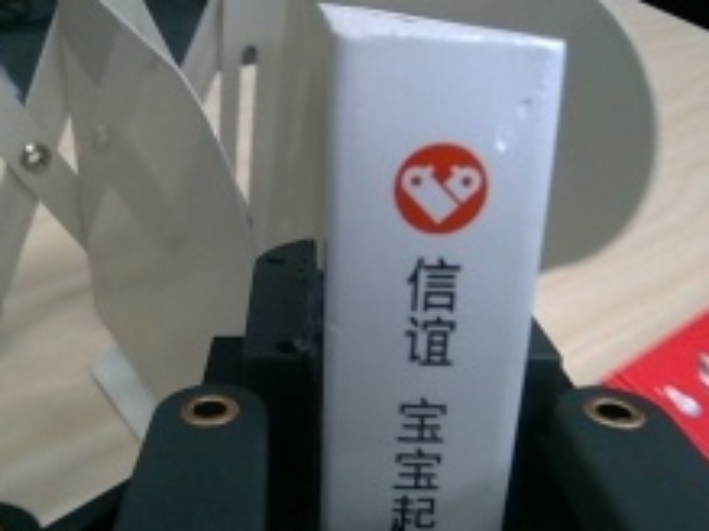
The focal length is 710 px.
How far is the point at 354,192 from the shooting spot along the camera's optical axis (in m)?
0.056

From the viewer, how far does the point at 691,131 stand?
49.3 cm

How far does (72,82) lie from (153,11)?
2163mm

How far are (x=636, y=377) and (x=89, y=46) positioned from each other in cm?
24.1

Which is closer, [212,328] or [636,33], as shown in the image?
[212,328]

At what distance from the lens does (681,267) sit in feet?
1.230

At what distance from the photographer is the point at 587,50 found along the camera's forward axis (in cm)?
16.1

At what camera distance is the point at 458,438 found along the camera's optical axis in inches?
2.63

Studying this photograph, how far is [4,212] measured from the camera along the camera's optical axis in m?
0.210

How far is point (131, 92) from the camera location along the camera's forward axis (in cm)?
16.3

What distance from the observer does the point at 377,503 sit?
0.228 ft

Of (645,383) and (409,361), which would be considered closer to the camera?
(409,361)

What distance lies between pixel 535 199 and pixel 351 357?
0.068ft

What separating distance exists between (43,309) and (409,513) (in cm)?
25.2

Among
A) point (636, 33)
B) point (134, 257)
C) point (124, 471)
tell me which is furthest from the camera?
point (636, 33)

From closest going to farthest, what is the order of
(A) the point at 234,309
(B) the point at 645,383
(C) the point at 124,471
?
1. (A) the point at 234,309
2. (C) the point at 124,471
3. (B) the point at 645,383

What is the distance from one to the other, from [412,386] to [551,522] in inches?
0.96

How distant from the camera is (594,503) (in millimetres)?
63

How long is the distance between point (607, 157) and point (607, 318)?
0.602 feet

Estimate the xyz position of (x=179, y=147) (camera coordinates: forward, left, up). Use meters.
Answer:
(0.154, 0.039, 0.026)

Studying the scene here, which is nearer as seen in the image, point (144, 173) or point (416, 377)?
point (416, 377)

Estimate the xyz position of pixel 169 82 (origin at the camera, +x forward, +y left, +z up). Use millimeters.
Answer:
(145, 39, 39)

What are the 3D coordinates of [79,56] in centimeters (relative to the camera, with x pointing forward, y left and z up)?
(18.0, 7.3, 5.5)
